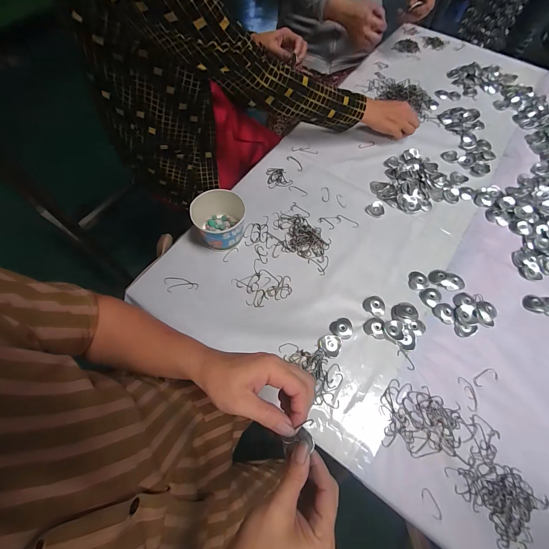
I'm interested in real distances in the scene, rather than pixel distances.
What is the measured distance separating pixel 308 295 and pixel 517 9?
1.979 metres

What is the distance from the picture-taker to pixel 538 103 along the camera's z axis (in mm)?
728

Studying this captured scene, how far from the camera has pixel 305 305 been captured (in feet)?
1.598

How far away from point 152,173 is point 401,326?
66.4 cm

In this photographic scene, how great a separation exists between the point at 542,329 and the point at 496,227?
0.210 meters

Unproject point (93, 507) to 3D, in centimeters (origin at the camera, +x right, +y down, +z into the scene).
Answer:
(-14.0, 18.1, 21.7)

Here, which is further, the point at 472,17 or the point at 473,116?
the point at 472,17

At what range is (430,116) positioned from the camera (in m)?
0.725

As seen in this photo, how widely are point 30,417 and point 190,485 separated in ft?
0.773

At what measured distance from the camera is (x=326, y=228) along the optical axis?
56.1cm

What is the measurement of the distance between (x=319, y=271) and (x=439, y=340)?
22.8 cm

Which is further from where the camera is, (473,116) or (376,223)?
(473,116)

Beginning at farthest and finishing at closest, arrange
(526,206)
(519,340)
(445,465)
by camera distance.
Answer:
1. (526,206)
2. (519,340)
3. (445,465)

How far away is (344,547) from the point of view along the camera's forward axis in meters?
0.985

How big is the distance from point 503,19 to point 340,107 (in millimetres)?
1633

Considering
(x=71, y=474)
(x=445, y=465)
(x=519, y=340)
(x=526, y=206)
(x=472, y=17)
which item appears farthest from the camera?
(x=472, y=17)

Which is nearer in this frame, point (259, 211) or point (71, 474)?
point (71, 474)

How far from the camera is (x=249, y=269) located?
51.6cm

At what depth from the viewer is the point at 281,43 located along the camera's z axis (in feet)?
2.019

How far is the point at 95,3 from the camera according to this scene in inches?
17.31

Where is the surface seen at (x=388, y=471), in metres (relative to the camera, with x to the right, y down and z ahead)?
(0.154, 0.266, 0.378)

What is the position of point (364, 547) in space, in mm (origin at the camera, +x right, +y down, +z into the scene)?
(312, 947, 970)

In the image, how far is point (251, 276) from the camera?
1.675 ft
